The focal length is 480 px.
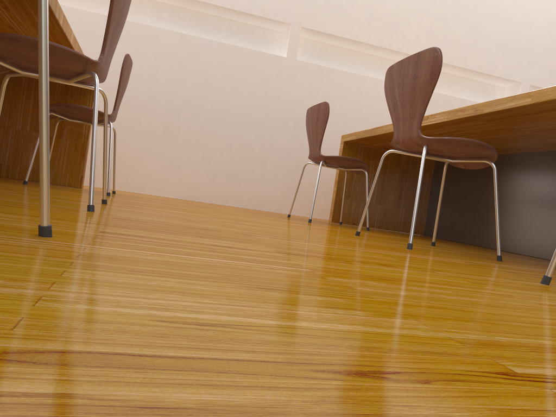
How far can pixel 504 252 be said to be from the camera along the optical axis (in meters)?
2.60

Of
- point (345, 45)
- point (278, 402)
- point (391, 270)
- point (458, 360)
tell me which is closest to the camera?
point (278, 402)

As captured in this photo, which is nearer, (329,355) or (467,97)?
(329,355)

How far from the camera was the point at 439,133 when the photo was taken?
247 cm

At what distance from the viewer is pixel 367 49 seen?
407 centimetres

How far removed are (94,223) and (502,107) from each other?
1556 millimetres

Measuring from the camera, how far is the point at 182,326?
0.33 meters

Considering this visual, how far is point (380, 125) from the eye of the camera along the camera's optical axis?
157 inches

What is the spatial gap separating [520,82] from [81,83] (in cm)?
408

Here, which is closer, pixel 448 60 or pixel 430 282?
pixel 430 282

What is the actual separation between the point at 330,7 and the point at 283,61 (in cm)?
60

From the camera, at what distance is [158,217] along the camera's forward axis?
1.34 metres

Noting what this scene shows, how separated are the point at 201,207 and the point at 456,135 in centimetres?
138

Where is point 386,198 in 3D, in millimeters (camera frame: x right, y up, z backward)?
(764, 71, -3394)

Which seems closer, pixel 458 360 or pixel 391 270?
pixel 458 360

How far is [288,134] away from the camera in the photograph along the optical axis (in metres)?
3.78

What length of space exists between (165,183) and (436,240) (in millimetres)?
1936

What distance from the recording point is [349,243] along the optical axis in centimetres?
144

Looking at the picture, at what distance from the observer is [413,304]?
55 cm

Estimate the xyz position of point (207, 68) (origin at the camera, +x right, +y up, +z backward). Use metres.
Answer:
(-0.52, 1.05, -3.59)

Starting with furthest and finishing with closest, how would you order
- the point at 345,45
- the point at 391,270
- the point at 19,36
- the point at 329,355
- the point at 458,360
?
the point at 345,45 → the point at 19,36 → the point at 391,270 → the point at 458,360 → the point at 329,355

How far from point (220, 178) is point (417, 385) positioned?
11.3 ft

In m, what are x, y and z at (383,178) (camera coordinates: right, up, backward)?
(0.74, 0.21, -3.38)
